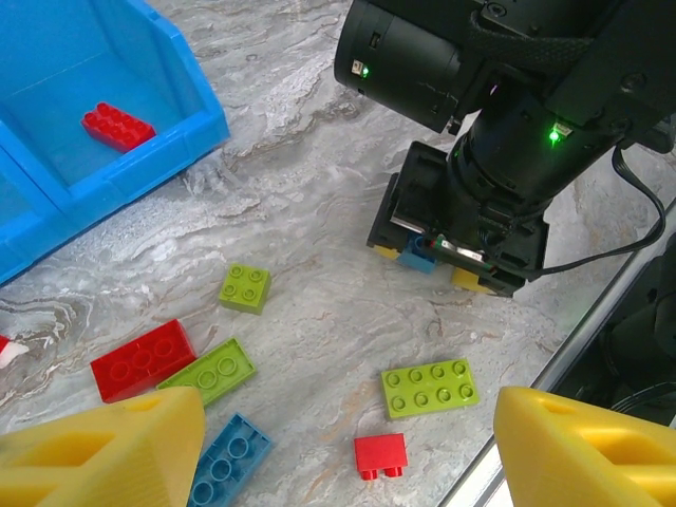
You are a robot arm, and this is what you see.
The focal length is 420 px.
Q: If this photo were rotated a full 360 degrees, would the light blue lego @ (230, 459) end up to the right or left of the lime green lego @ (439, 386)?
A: left
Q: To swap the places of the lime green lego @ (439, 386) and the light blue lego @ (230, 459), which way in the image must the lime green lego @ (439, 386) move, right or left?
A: left
